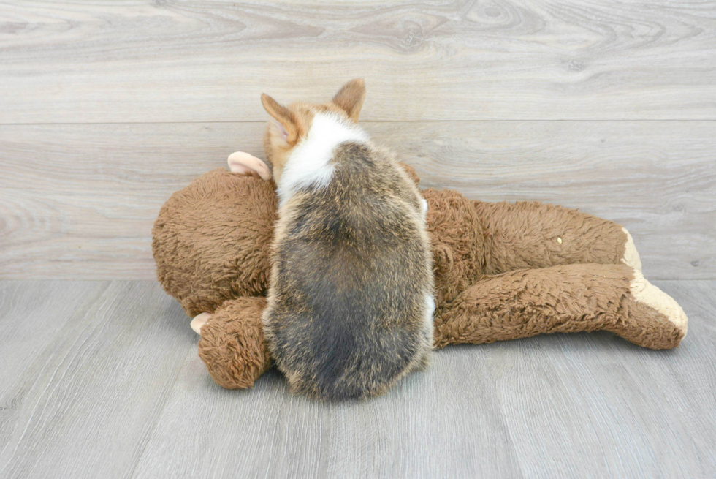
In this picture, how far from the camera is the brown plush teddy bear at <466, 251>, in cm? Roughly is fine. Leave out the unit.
76

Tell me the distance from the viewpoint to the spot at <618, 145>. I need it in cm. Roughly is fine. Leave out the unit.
82

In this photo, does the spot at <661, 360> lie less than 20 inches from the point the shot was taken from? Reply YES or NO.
NO

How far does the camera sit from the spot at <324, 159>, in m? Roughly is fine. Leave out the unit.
0.69

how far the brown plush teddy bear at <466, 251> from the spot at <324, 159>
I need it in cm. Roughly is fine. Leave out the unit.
18

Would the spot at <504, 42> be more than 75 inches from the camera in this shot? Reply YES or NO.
NO

